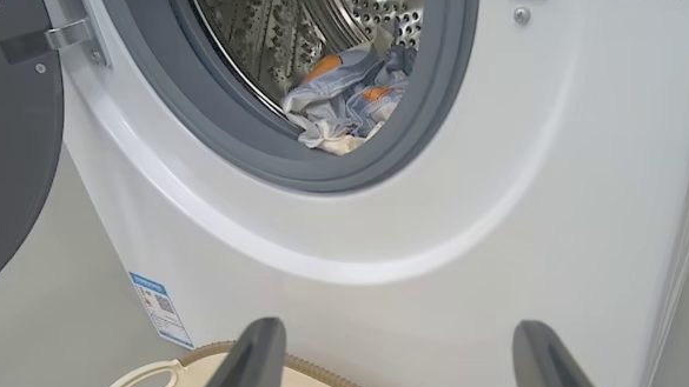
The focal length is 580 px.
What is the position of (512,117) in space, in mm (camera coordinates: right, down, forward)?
(98, -44, 344)

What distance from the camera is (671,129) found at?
280mm

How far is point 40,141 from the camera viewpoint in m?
0.520

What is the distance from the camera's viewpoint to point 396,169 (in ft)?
1.374

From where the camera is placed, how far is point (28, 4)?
493mm

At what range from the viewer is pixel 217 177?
0.536 m

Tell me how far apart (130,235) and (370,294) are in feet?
1.030

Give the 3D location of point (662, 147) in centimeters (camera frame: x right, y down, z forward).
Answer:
(15.8, -2.3, 28.6)

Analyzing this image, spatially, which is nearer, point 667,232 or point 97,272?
point 667,232

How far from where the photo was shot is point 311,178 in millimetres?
471

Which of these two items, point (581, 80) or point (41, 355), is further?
point (41, 355)

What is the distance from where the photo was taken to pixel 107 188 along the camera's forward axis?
2.039 ft

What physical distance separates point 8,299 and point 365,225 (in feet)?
2.407

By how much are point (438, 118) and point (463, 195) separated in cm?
5.4

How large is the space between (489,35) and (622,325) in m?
0.192

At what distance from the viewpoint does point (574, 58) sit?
0.992 ft

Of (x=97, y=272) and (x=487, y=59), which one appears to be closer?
(x=487, y=59)

